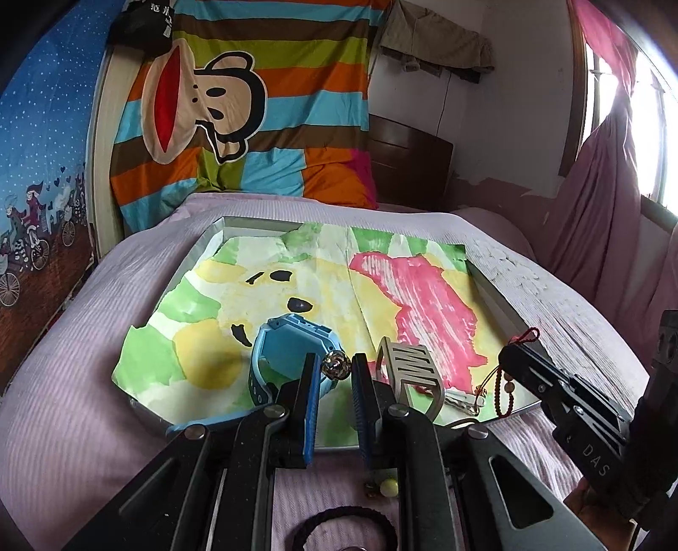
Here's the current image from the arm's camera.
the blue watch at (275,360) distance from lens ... 151 mm
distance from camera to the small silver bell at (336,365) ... 119 mm
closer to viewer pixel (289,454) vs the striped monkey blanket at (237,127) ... Pixel (289,454)
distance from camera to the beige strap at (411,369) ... 132 mm
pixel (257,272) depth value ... 256 mm
